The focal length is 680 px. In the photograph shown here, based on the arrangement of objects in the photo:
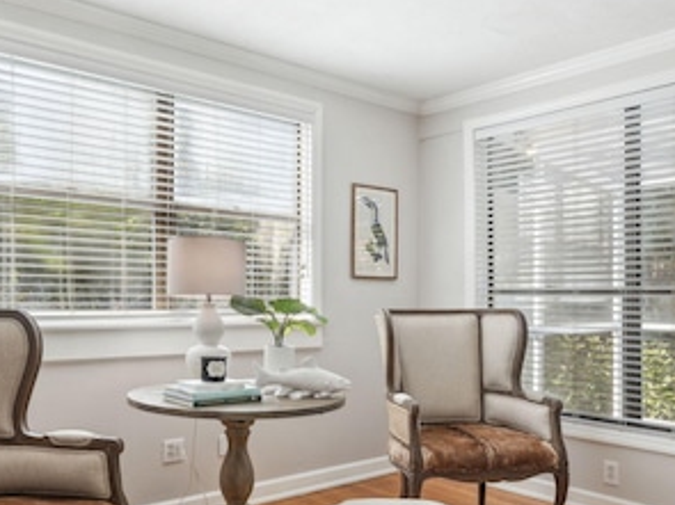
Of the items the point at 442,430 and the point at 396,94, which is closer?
the point at 442,430

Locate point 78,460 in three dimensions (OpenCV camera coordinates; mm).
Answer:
(-817, 658, 2056)

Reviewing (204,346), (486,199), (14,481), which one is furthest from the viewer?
(486,199)

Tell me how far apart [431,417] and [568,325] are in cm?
101

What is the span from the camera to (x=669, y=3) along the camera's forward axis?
3246 millimetres

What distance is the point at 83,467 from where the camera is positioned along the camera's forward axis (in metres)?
2.05

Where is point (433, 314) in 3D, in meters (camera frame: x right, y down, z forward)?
(0.51, 0.34, 3.71)

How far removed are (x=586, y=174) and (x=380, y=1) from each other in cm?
155

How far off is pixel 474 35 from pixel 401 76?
0.70 m

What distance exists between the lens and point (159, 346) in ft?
10.7

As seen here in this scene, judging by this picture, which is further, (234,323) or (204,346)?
(234,323)

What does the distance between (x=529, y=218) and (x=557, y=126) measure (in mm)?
530

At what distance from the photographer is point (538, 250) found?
4.09m

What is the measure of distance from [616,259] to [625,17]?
1186mm

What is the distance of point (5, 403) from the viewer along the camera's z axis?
7.05ft

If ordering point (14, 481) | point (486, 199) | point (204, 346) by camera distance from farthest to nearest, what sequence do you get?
point (486, 199)
point (204, 346)
point (14, 481)

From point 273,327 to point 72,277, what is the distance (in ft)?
3.31

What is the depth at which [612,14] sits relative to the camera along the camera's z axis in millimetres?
3354

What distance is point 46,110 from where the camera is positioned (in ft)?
10.1

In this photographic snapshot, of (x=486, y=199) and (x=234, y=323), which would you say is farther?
(x=486, y=199)

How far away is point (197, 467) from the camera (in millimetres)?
3375

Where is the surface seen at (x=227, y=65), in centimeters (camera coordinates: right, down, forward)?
(-59, -97, 370)

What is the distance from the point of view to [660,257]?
11.7ft
